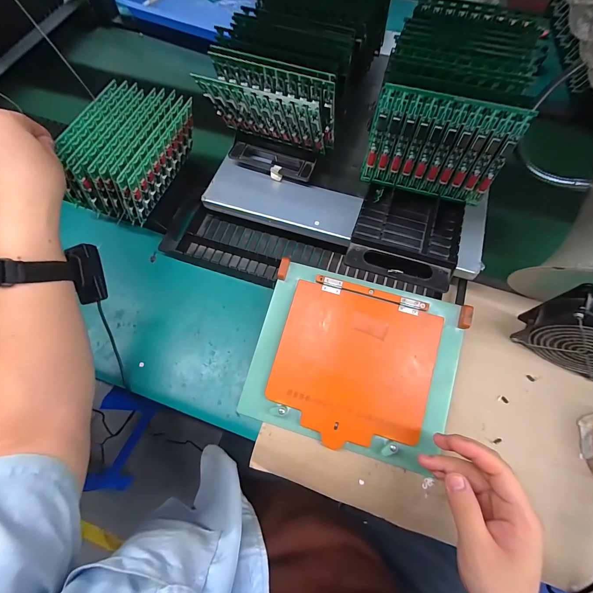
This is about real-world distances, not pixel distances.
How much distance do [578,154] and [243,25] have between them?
1.587 ft

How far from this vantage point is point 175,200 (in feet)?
1.649

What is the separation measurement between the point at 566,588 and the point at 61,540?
519mm

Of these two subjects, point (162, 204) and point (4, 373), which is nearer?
point (4, 373)

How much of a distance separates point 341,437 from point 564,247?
1.229 ft

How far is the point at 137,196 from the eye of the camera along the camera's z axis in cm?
40.2

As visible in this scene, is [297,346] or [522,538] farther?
[297,346]

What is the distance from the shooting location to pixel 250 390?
392mm

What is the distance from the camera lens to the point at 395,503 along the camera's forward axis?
35.5 centimetres

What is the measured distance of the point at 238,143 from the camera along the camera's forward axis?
18.96 inches

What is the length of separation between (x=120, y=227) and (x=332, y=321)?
15.36 inches

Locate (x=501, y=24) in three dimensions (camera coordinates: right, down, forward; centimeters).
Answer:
(27.3, -36.1, 41.0)

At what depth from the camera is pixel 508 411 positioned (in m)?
0.385

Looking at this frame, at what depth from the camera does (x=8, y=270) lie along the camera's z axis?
286mm

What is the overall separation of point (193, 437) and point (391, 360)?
2.836ft

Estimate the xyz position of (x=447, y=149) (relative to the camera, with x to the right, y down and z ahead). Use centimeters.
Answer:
(18.7, -18.2, 37.8)

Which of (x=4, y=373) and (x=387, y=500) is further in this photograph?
(x=387, y=500)

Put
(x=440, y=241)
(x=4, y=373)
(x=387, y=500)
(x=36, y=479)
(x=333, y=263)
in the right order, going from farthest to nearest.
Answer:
1. (x=333, y=263)
2. (x=440, y=241)
3. (x=387, y=500)
4. (x=4, y=373)
5. (x=36, y=479)

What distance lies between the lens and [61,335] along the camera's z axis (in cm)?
30.0

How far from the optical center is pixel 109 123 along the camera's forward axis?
1.380ft

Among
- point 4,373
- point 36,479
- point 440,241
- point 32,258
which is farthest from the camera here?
point 440,241

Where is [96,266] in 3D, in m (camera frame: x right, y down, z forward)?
(-0.246, -0.036, 0.369)

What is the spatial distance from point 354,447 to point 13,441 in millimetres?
346
